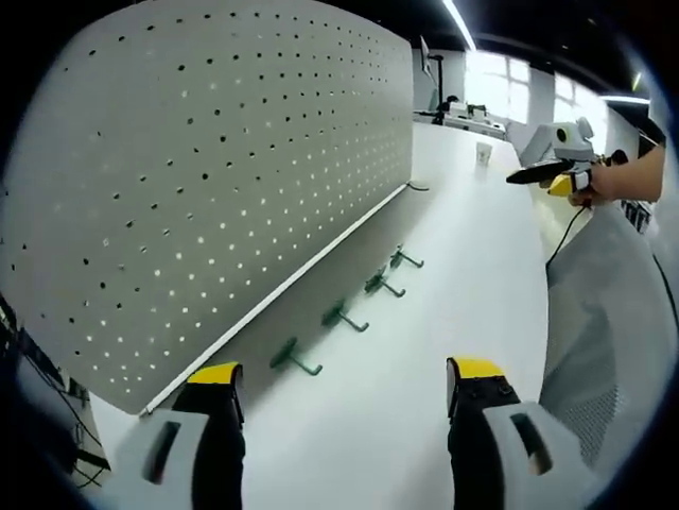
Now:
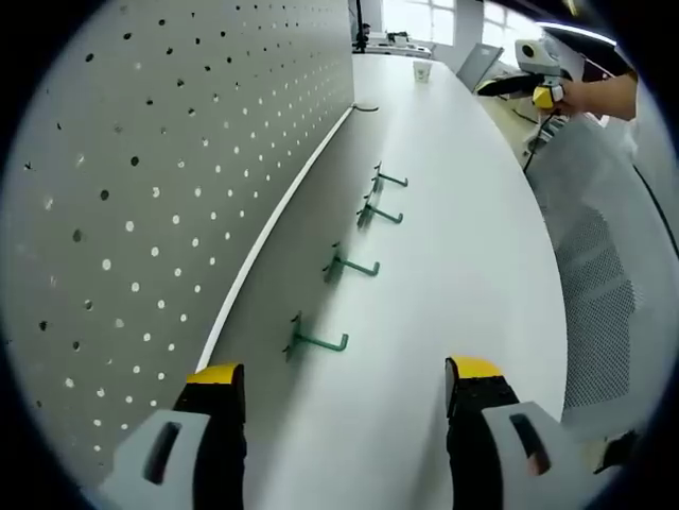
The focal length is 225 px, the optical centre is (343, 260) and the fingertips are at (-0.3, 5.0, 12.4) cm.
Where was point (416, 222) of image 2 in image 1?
[415, 300]
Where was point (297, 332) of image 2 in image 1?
[288, 351]
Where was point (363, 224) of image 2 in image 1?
[370, 291]
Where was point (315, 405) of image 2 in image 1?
[281, 413]
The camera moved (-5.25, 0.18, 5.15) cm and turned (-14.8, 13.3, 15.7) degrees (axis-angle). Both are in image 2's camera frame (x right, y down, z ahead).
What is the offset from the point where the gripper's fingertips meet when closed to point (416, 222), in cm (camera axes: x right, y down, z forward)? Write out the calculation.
Match in image 1: (415, 300)
Lens distortion: small
Without the rotation = (415, 300) rotated by (14.8, -13.3, -15.7) degrees = (361, 228)
Disparity in x = 361 − 416 = -55 px
Pixels from centre = 361 − 343 = 18 px
Depth = (focal length × move right − pixels from centre × move ahead) / disparity = (225 × (-5.25) − 18 × 5.15) / (-55) = (-1181.25 − 92.7) / (-55) = -1273.95 / (-55) = 23.2 cm
Right of the camera ≈ 7.9 cm
Down from the camera ≈ -4.0 cm
From the fingertips = (right, down, depth) − fingertips = (7.9, -4.0, 23.2) − (-0.3, 5.0, 12.4) = (8.2, -9.0, 10.8) cm
Between the fingers? no
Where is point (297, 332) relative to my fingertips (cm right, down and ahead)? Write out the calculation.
Match in image 1: (288, 351)
Lens distortion: small
Without the rotation = (288, 351) rotated by (14.8, -13.3, -15.7) degrees = (255, 311)
Disparity in x = 255 − 297 = -42 px
Pixels from centre = 255 − 343 = -88 px
Depth = (focal length × move right − pixels from centre × move ahead) / disparity = (225 × (-5.25) − (-88) × 5.15) / (-42) = (-1181.25 − (-453.2)) / (-42) = -728.05 / (-42) = 17.3 cm
Right of the camera ≈ -3.7 cm
Down from the camera ≈ 5.8 cm
From the fingertips = (right, down, depth) − fingertips = (-3.7, 5.8, 17.3) − (-0.3, 5.0, 12.4) = (-3.4, 0.8, 4.9) cm
Between the fingers? no
